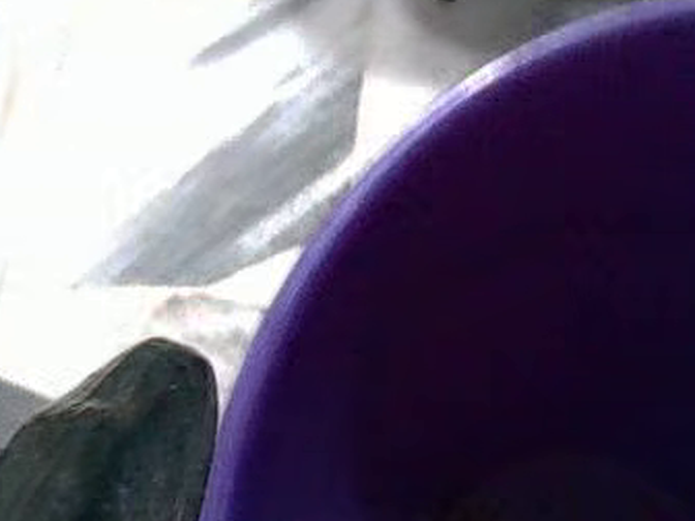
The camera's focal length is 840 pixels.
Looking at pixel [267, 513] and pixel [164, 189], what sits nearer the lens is pixel [267, 513].
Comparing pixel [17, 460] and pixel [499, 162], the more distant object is pixel [499, 162].
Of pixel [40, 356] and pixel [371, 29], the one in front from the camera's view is pixel [40, 356].
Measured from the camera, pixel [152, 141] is 86.6 centimeters away.
